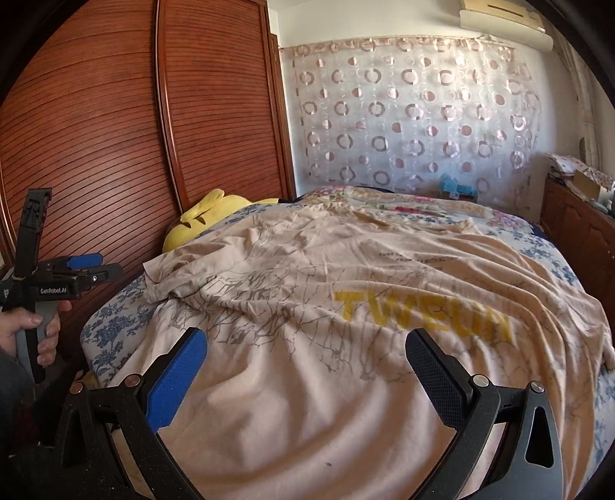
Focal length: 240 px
How far away from the viewer does pixel <456, 374> sit, in cm? Format: JSON
Answer:
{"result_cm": 6.5}
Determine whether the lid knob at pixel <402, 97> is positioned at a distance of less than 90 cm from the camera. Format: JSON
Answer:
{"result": null}
Give the pixel coordinates of a beige T-shirt. Format: JSON
Answer:
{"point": [345, 307]}
the depth at pixel <303, 97>, in cm? Format: JSON
Answer:
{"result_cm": 187.1}
